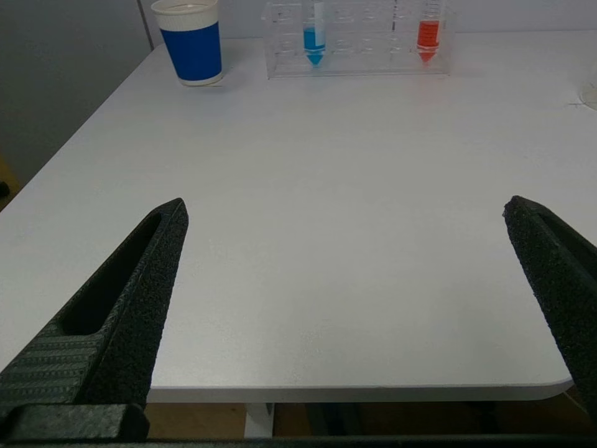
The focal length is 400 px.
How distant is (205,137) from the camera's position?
1.378 feet

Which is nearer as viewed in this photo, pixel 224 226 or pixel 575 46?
pixel 224 226

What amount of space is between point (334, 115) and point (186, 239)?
22.2 centimetres

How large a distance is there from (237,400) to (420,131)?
305 mm

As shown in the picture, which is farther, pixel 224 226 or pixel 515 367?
pixel 224 226

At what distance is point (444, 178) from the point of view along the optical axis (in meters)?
0.34

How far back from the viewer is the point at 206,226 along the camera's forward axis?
317 mm

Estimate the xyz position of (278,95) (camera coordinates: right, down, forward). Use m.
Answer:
(-0.024, -0.155, 0.486)

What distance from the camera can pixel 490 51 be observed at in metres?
0.57

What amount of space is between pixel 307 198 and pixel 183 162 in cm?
13.4

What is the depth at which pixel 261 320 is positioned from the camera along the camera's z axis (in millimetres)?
249

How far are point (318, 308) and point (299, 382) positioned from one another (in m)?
0.05

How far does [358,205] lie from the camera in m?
0.32

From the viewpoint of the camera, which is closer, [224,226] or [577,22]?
[224,226]

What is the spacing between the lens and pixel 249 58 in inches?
23.31

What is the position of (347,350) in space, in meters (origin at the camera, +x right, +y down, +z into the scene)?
(0.028, 0.072, 0.229)

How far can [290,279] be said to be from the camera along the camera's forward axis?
0.27 metres

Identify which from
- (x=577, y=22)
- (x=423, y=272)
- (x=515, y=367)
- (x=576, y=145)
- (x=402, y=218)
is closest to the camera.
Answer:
(x=515, y=367)

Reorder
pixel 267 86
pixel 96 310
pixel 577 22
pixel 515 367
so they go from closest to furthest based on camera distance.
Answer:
pixel 96 310
pixel 515 367
pixel 267 86
pixel 577 22

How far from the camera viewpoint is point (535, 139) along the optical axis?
378mm

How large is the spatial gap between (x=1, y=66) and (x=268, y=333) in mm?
871

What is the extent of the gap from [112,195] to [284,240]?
0.17 metres

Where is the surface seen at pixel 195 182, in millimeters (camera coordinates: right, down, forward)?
(-91, -37, 361)
